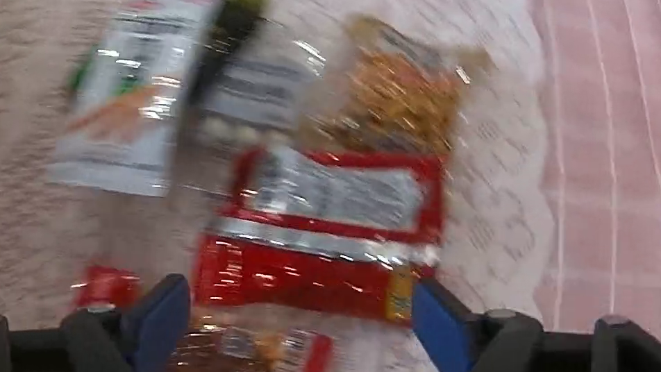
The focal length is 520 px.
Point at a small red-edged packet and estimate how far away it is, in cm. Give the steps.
Pixel: (331, 233)
Edge pixels: (212, 222), (439, 241)
Size in the image = √((439 − 212)² + (241 − 222)²) = 228 px
Physical size ≈ 11.7 cm
Depth = focal length × physical size / size in the image = 520 × 11.7 / 228 = 26.7 cm
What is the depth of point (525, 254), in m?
0.28
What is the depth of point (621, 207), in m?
0.29
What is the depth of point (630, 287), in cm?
27.5
